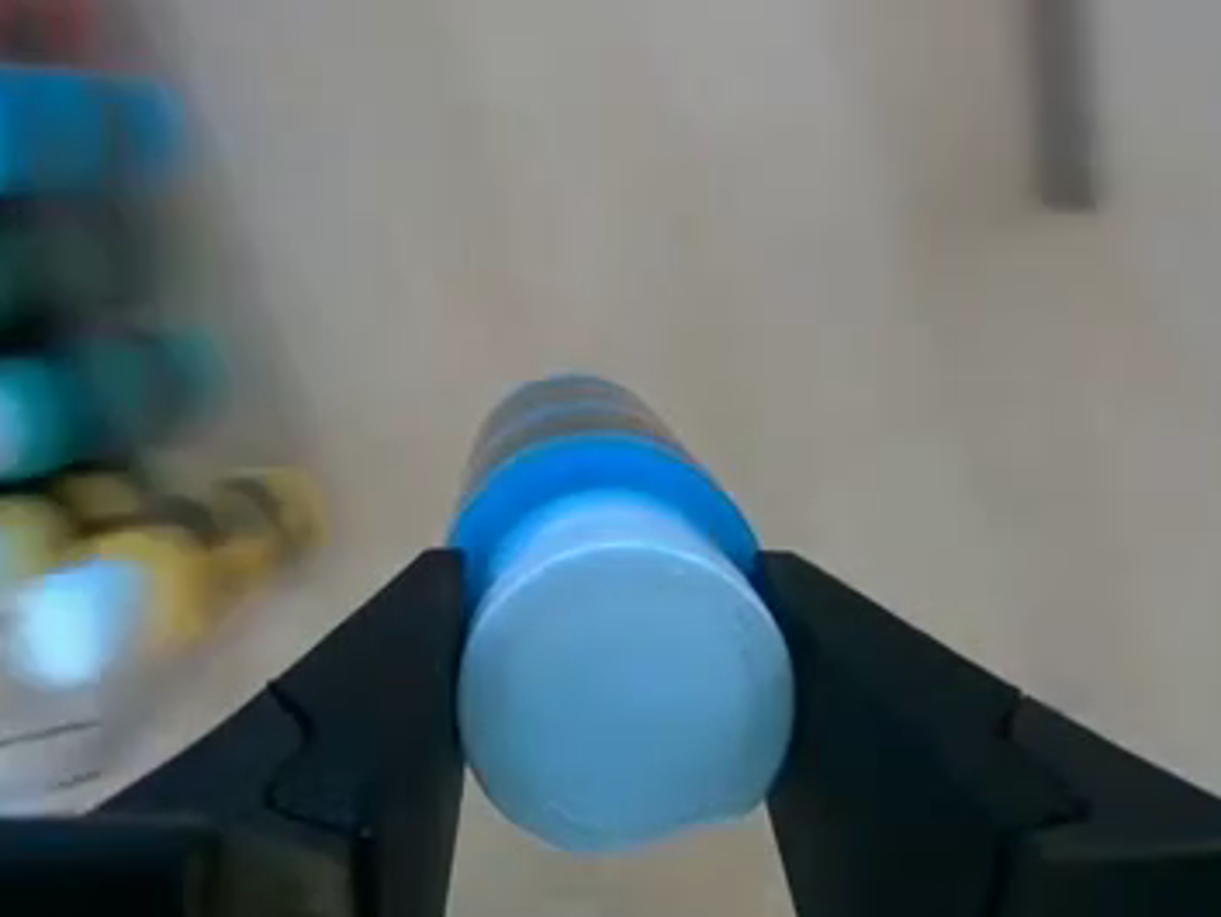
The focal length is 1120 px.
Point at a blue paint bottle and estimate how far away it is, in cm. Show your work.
Pixel: (617, 621)
Opposite edges: (468, 617), (765, 605)
Apparent size = √((765 − 468)² + (617 − 605)²) = 297 px
Physical size ≈ 2.3 cm
Distance = focal length × physical size / apparent size = 1120 × 2.3 / 297 = 8.7 cm
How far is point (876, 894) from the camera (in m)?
0.075
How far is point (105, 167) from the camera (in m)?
0.319
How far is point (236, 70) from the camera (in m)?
0.337
